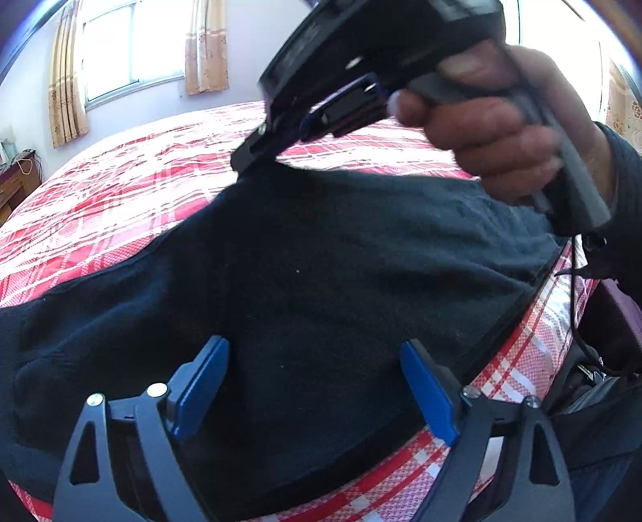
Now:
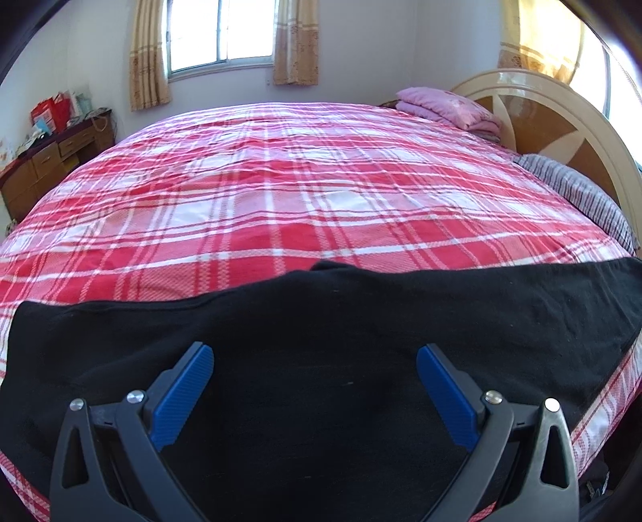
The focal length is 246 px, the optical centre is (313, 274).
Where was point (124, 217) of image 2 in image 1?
[74, 226]
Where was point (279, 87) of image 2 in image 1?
[192, 97]
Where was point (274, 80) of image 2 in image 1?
[186, 91]
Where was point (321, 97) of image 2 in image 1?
[232, 100]
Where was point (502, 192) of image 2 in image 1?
[413, 146]
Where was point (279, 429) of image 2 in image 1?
[246, 324]
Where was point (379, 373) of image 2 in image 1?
[320, 267]
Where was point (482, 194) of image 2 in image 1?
[391, 149]
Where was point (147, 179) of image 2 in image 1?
[87, 196]
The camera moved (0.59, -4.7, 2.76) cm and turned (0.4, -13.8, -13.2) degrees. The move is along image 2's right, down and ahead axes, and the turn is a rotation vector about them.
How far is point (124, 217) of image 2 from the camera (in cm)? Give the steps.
In image 1: (74, 226)
Lens distortion: too large to triangulate
Depth by eye ≈ 21.7 cm
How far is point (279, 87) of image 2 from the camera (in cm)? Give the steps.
In image 1: (192, 97)
Lens distortion: too large to triangulate
Depth by eye ≈ 165.2 cm
